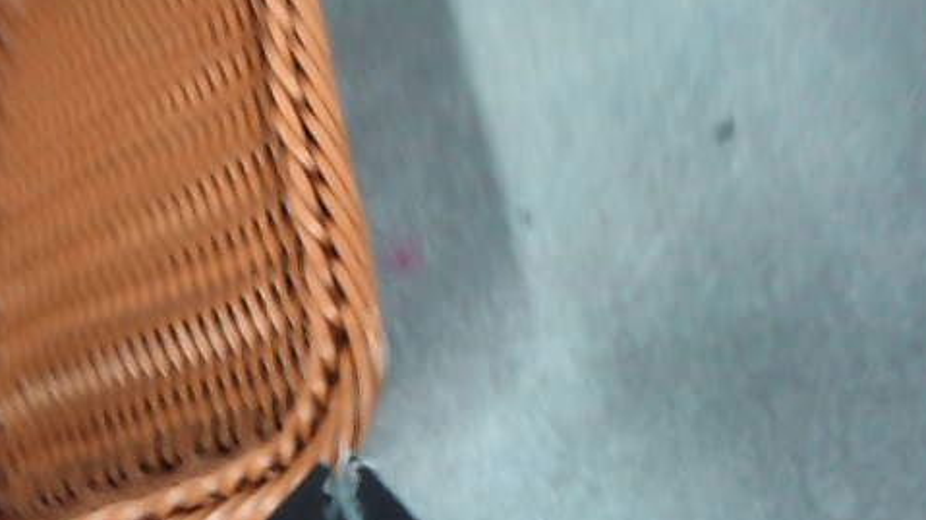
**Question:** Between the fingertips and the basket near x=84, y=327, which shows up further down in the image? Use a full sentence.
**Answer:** In the image, the fingertips appear further down.

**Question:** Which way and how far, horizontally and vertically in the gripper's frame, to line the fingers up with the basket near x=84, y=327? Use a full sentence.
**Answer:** In the end effector's frame, pointing the fingers straight at the basket near x=84, y=327 calls for a shift of 0.086 m to the left and 0.034 m down.

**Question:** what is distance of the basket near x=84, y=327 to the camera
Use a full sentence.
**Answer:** The basket appears at a camera distance of 0.282 m.

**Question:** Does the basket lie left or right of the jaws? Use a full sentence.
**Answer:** The lateral correction needed for the basket is to the left.

